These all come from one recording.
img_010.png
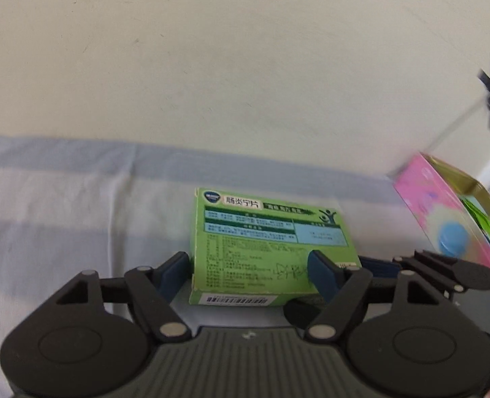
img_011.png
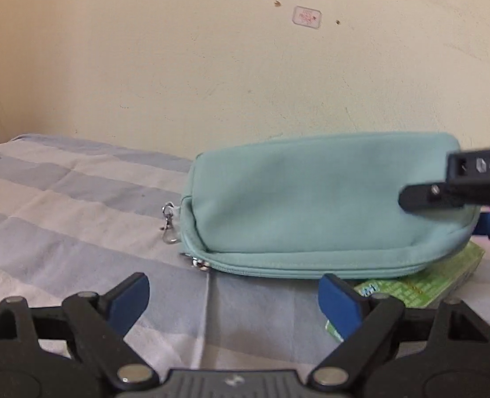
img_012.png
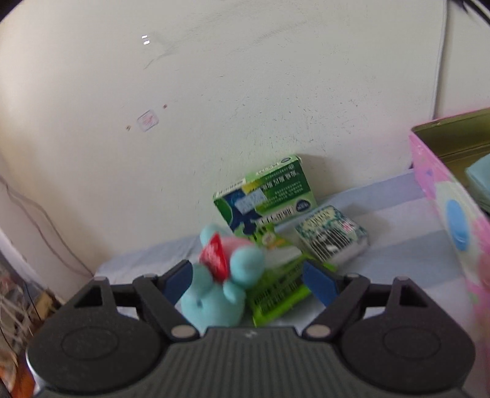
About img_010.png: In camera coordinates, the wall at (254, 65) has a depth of 8.1 inches.
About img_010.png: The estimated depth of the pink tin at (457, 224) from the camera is 8.5 inches.
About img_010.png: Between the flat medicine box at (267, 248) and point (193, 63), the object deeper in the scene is point (193, 63).
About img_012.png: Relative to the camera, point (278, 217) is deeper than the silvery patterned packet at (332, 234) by 3.8 inches.
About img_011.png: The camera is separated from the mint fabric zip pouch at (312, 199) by 8.7 inches.
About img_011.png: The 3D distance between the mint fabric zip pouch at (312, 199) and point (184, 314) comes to 4.4 inches.
